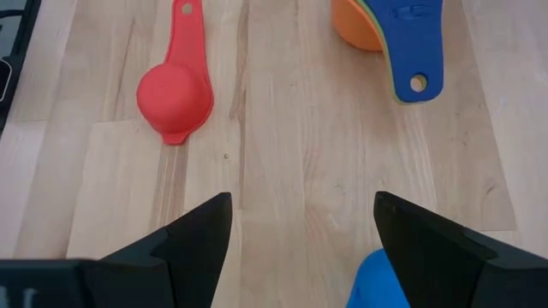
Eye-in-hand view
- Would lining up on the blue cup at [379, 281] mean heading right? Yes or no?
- Yes
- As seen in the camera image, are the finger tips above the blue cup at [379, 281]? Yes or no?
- Yes.
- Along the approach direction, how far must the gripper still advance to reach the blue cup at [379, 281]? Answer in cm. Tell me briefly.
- Around 3.5 centimeters to go.
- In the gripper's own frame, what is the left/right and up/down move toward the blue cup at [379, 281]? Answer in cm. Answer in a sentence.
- Go 5.3 centimeters to the right and 7.5 centimeters down.
